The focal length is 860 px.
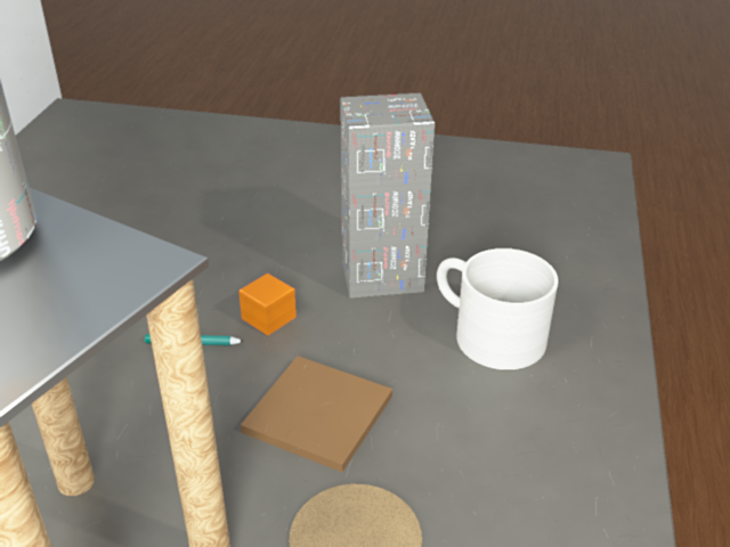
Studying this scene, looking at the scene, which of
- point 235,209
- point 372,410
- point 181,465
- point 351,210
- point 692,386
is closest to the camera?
point 181,465

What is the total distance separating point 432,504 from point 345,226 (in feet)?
1.052

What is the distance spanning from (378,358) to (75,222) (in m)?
0.387

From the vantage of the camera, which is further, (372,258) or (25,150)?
(25,150)

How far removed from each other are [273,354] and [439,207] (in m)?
0.326

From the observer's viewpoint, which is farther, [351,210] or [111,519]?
[351,210]

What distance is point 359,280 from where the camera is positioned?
2.938ft

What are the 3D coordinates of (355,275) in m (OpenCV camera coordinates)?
(-0.010, 0.002, 0.890)

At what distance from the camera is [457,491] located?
70.3cm

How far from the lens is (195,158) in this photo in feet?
3.765

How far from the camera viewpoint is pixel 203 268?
48.6 centimetres

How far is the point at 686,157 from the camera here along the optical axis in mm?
2615

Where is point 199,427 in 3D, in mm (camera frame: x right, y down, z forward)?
(-106, 98, 545)

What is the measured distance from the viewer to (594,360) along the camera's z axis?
833 millimetres

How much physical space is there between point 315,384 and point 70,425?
22.4 cm

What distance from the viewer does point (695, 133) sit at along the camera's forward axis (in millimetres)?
2743

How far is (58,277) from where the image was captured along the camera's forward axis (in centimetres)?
46.9
